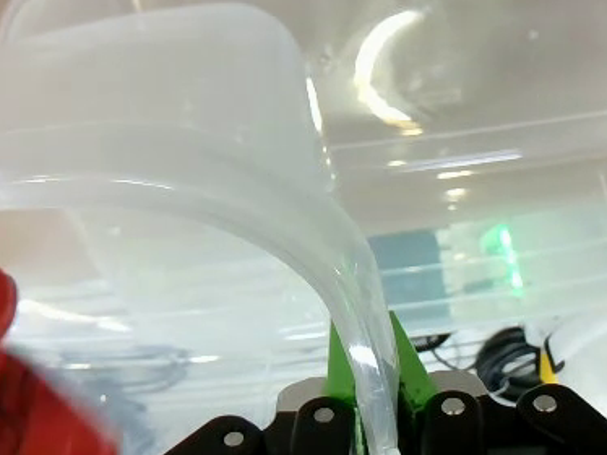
From where the camera is, is pixel (305, 43) the more distant one compared to pixel (586, 345)? Reply YES or NO.
=> NO
Could you estimate how far pixel (513, 199) is from the camera, in centimeters?
=> 35.4
the depth at pixel (417, 147), in centimeters?
=> 32.8
Which is closest to the camera between pixel (98, 18) and pixel (551, 143)?
=> pixel (98, 18)
Less than 50 cm between the lens and pixel (180, 12)? Reply YES or NO.
=> YES
